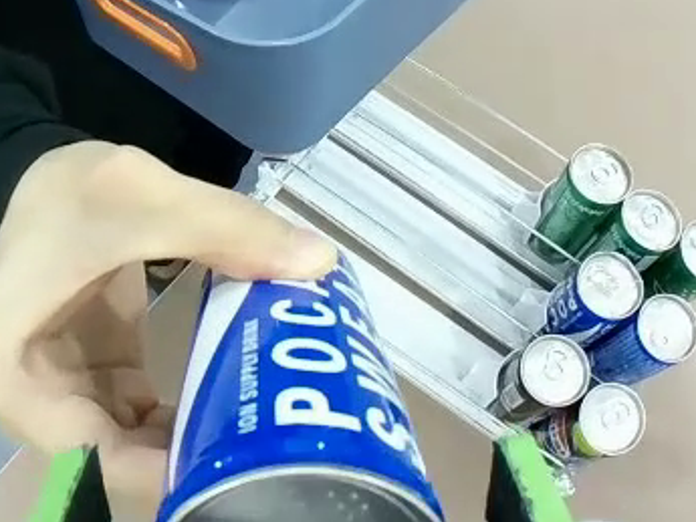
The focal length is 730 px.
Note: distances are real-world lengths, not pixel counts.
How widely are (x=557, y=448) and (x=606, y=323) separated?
0.358ft

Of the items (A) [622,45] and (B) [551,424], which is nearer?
(B) [551,424]

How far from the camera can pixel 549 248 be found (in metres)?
0.625

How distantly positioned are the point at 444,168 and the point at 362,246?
0.114 meters

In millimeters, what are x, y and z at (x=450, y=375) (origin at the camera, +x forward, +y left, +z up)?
(615, -89, -99)

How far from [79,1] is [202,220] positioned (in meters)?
0.243

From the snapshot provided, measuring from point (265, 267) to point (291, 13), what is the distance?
281 mm

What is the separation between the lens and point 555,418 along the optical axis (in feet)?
1.753

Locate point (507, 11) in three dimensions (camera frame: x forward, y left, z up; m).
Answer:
(0.764, -0.180, 0.276)

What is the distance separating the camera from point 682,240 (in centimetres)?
51.8

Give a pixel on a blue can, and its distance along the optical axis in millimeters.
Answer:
[297, 428], 131 millimeters

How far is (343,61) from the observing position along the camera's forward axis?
33.5cm

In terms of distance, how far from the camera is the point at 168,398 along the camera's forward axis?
597 mm

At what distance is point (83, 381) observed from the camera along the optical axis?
0.718 feet

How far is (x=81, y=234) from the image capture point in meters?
0.192

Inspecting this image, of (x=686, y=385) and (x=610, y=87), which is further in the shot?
(x=610, y=87)

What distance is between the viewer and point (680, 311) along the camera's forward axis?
50.0cm

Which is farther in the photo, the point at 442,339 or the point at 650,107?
the point at 650,107
